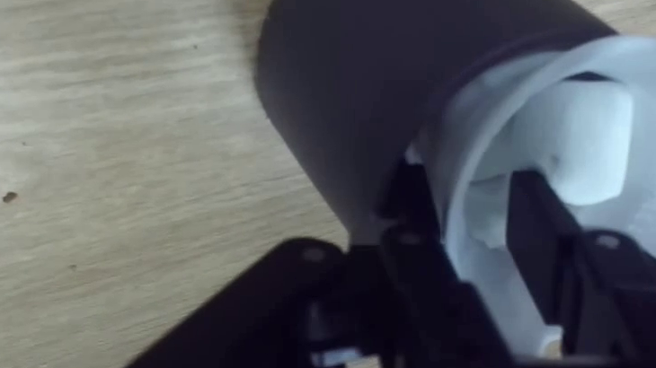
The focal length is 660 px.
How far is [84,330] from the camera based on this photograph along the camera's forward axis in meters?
0.26

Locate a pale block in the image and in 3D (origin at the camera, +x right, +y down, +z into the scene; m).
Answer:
[593, 146], at (0.068, -0.009, 0.165)

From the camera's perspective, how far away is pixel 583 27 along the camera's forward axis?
14.2 cm

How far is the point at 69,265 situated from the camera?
242 millimetres

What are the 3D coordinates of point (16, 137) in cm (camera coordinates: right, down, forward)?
(-9.5, -1.4, 20.5)

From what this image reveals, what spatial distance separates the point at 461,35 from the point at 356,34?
3.1cm

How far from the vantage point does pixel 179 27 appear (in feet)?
0.66

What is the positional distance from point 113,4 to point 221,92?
4.5cm

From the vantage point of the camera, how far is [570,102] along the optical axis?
161 millimetres

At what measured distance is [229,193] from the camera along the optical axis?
24.7 cm

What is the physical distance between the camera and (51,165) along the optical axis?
0.21 meters

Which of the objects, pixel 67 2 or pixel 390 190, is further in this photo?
pixel 67 2

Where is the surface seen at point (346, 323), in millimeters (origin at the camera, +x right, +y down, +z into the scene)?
(3, 25, 122)

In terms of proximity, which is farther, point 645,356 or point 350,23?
point 350,23

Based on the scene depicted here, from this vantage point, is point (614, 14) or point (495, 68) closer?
point (495, 68)

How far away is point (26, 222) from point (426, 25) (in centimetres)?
15.2

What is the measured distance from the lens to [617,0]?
0.823 feet

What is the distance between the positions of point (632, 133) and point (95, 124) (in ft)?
0.52
